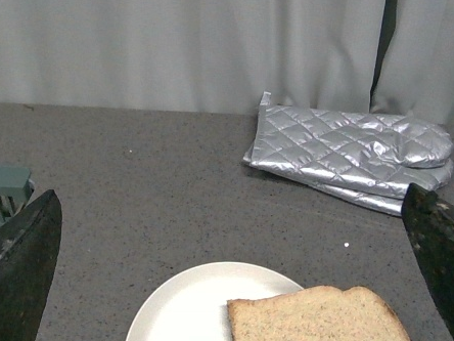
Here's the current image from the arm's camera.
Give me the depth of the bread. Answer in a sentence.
That's 337 millimeters.
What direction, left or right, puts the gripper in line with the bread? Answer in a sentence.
The answer is right.
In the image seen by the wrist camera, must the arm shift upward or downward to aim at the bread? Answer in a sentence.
Nudge it down.
